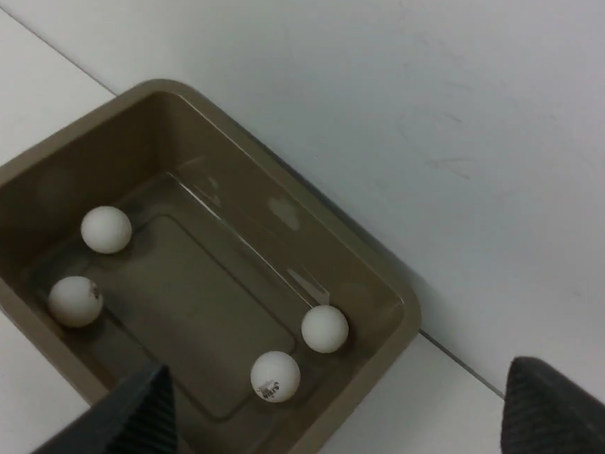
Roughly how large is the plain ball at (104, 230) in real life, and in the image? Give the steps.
Actual size ≈ 4.1 cm
Edge pixels: (81, 230), (132, 230)
Size in pixels = 132 - 81 = 51 px
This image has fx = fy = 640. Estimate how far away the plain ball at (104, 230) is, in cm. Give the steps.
Depth = focal length · actual size / size in pixels = 640 · 4.1 / 51 = 51.5 cm
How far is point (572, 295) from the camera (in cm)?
44.6
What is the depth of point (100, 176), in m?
0.548
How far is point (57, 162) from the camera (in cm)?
50.2
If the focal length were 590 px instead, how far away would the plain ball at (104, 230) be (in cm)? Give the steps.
Depth = focal length · actual size / size in pixels = 590 · 4.1 / 51 = 47.4 cm
